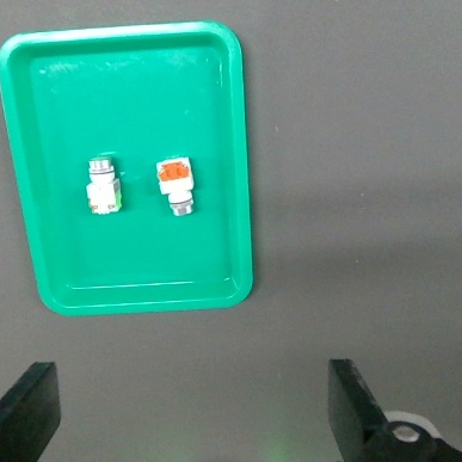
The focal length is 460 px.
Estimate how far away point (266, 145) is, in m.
0.545
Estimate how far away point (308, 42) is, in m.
0.513
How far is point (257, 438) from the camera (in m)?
0.663
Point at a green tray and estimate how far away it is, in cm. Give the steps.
Location: (142, 97)
Edges: (117, 28), (136, 310)
Apparent size = √((136 - 117)² + (310 - 28)²) = 283 px
True size ≈ 32.8 cm
Depth = focal length · true size / apparent size = 460 · 32.8 / 283 = 53.3 cm
